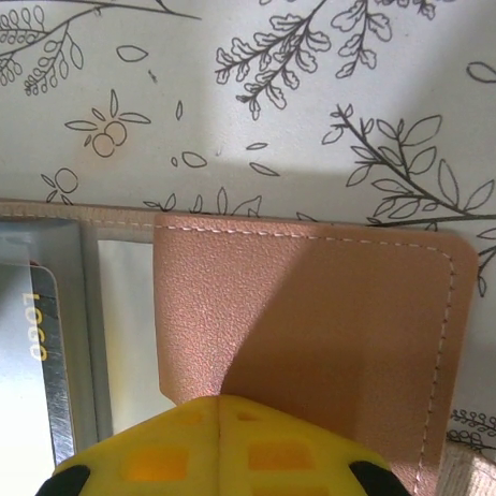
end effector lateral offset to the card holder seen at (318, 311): 19 mm right
